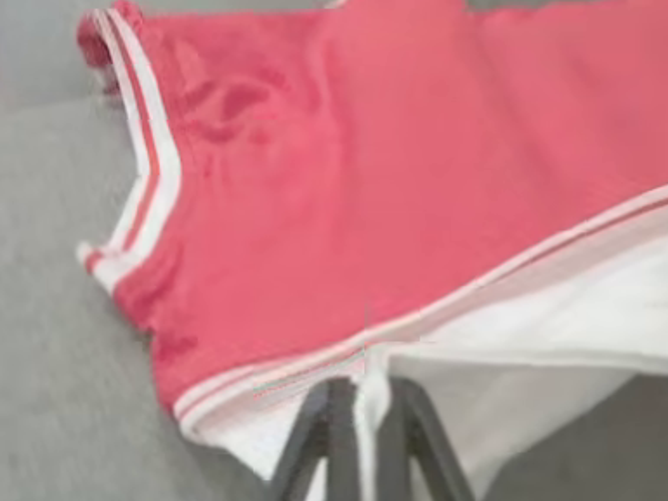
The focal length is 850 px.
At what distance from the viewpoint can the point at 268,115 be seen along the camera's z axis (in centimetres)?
30.6

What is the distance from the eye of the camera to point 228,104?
0.317 m

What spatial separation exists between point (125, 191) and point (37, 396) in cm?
10.2

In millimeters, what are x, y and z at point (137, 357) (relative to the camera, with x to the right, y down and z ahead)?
(-51, 28, 221)

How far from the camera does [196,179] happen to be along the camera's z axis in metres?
0.274

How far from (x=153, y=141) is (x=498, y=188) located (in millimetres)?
117

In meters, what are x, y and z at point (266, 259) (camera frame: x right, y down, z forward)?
(-0.018, 0.003, 0.236)

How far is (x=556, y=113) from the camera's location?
29.8 centimetres

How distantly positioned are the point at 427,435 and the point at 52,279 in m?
0.182

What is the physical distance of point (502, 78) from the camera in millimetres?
317

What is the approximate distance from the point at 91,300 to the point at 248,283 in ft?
0.158

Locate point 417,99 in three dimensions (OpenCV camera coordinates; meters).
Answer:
(0.029, -0.051, 0.294)

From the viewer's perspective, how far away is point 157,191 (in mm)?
267

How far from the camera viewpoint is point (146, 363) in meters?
0.219

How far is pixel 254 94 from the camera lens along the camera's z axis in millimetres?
319

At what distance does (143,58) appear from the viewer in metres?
0.326
